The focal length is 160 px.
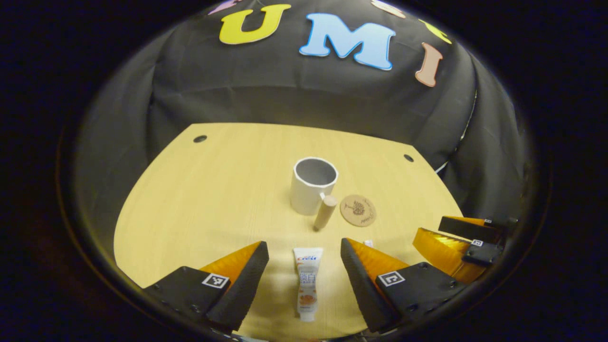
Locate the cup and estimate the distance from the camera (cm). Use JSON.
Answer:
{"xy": [311, 185], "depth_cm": 24.8}

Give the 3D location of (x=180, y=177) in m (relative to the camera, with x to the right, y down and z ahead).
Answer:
(-0.343, 0.007, 0.319)

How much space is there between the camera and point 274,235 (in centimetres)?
26.1

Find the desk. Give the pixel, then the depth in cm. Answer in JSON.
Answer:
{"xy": [199, 200], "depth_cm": 28.4}

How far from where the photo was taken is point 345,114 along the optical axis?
61.9 centimetres

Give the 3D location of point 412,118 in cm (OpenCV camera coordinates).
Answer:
(56.7, -33.9, 59.8)

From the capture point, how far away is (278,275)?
0.657ft

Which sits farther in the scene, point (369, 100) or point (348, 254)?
point (369, 100)

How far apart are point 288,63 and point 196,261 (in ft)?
2.429

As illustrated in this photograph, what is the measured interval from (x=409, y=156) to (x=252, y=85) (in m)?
0.804

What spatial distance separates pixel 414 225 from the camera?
1.031ft

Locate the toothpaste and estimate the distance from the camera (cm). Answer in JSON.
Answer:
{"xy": [307, 282], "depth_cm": 18.4}

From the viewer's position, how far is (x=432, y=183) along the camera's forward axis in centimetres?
47.9

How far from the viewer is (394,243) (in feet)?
0.890

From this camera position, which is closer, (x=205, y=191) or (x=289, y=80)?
(x=205, y=191)

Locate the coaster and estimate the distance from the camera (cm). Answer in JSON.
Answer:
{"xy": [358, 209], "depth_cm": 33.6}

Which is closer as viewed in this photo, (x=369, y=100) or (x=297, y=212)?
(x=297, y=212)

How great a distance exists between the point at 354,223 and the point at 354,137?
0.475m

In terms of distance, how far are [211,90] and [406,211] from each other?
90.7 cm

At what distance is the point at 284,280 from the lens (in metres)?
0.194

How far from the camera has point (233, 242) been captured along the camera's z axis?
0.232 meters
